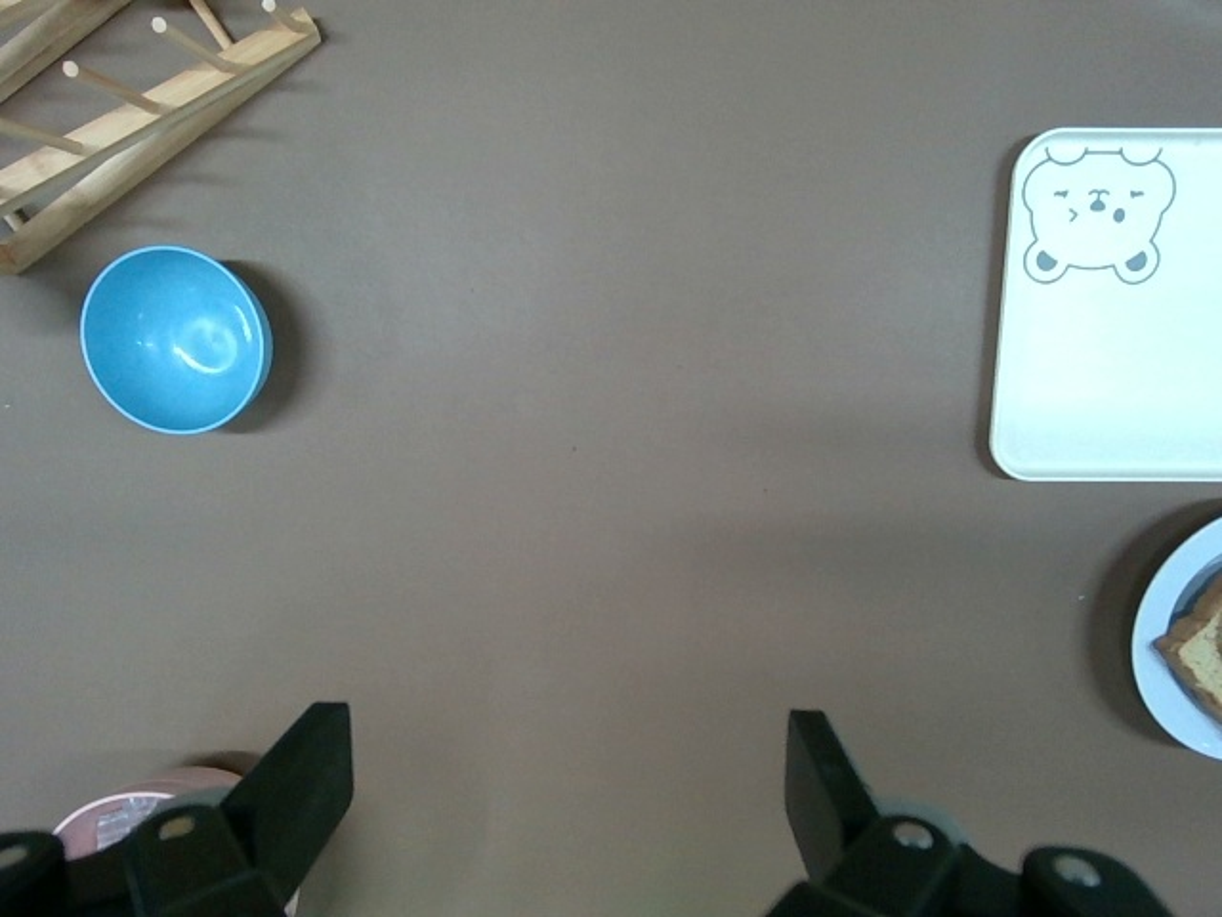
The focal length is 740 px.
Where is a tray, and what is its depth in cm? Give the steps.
Location: (1110, 333)
Endpoints: (1106, 130), (1106, 478)
Apparent span = 478 - 130 = 348 px
Real span ~ 26.7 cm
Distance = focal length * real span / apparent span = 740 * 26.7 / 348 = 56.8 cm
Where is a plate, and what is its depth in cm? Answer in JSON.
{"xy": [1194, 564], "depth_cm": 58.0}
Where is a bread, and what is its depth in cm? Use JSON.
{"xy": [1190, 648], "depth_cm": 57.0}
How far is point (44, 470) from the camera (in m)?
0.601
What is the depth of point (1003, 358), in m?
0.580
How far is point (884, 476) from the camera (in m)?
0.598
